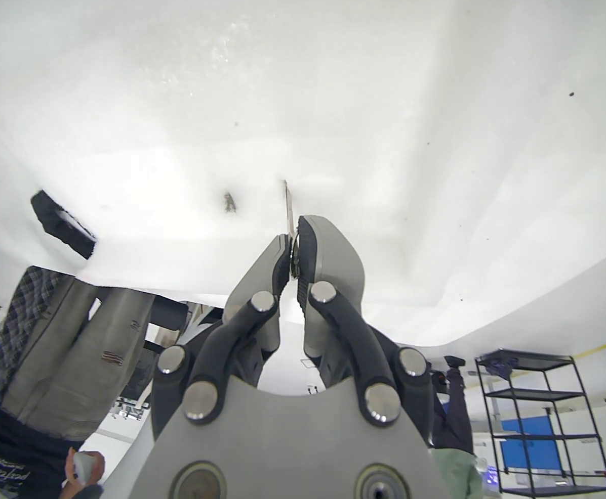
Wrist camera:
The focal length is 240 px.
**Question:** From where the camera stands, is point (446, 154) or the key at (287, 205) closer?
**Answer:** point (446, 154)

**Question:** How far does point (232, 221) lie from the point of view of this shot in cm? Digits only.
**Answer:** 28.5

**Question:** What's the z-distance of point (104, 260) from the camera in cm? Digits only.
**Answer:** 41.7

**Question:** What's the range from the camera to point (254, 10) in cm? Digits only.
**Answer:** 12.7

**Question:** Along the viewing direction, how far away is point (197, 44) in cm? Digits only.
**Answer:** 14.4

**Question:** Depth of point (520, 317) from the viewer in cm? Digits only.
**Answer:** 172.2

